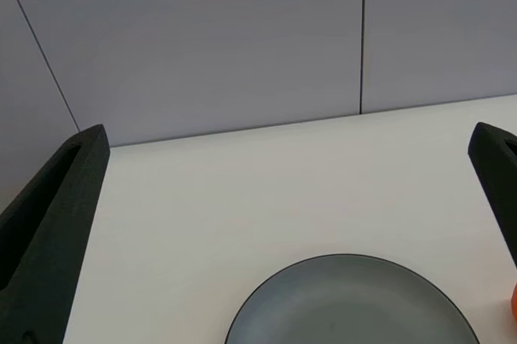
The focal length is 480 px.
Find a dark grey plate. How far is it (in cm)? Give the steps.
Location: (350, 339)
Edges: (228, 334), (472, 330)
Apparent span = sqrt((472 - 228)**2 + (334 - 330)**2) = 244 px
Real span ~ 21.7 cm
Depth = focal length * real span / apparent span = 480 * 21.7 / 244 = 42.7 cm
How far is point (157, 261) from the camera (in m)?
0.545
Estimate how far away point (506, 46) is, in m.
0.629
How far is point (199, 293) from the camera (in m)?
0.506
